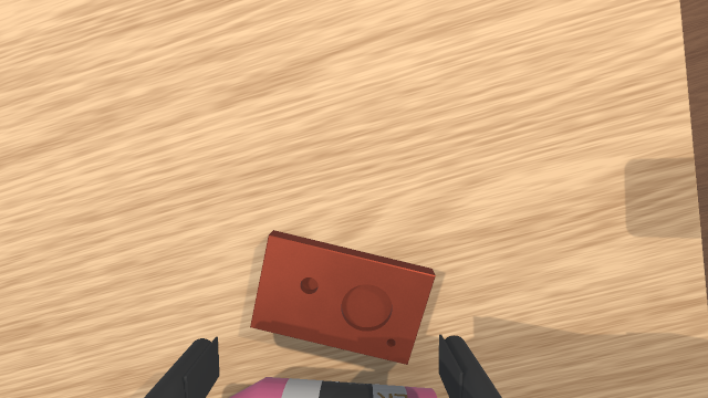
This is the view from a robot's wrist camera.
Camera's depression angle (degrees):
78°
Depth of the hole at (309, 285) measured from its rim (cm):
0.5 cm
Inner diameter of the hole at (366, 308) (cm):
2.7 cm
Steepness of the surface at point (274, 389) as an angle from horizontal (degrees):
85°
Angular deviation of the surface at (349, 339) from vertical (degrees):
90°
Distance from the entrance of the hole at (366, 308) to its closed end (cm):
0.4 cm
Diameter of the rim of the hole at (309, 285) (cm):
0.9 cm
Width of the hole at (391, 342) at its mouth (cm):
0.5 cm
